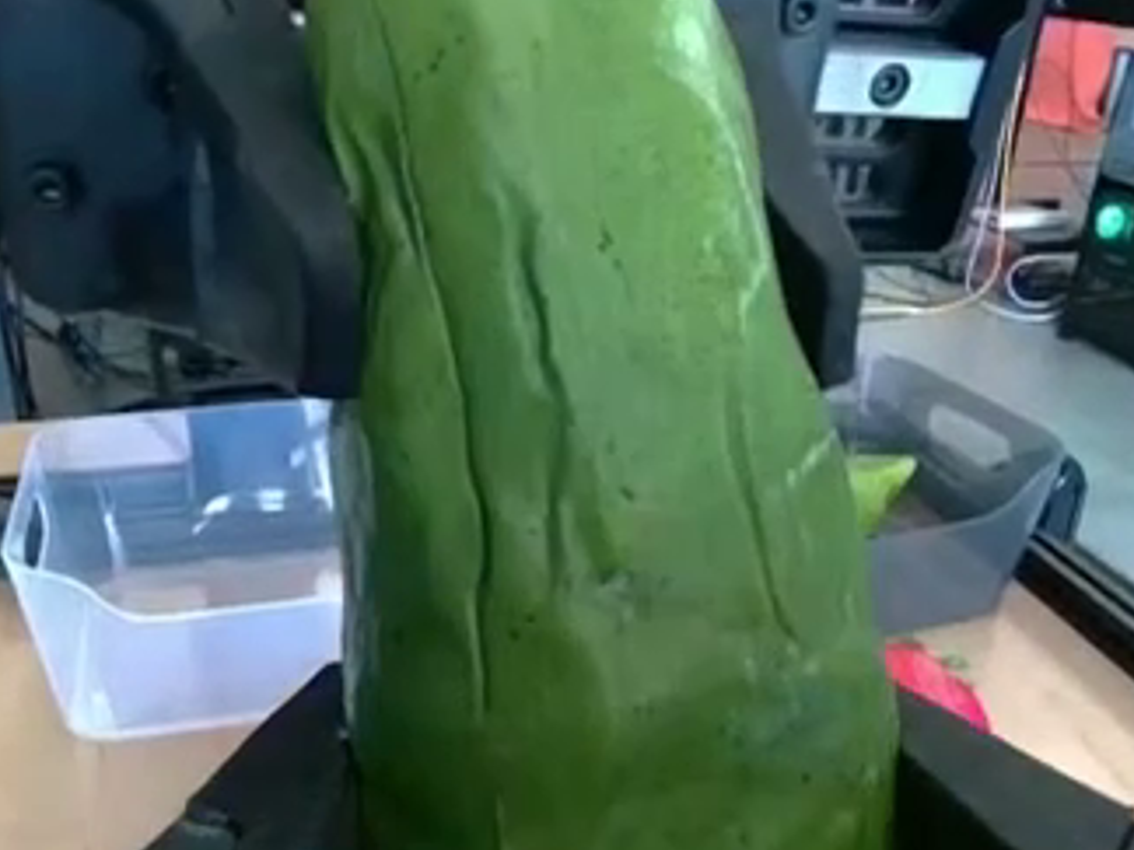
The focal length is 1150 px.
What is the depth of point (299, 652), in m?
0.435
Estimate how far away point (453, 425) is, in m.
0.083
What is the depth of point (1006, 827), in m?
0.077
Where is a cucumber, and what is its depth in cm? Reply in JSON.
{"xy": [617, 694], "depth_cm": 8.0}
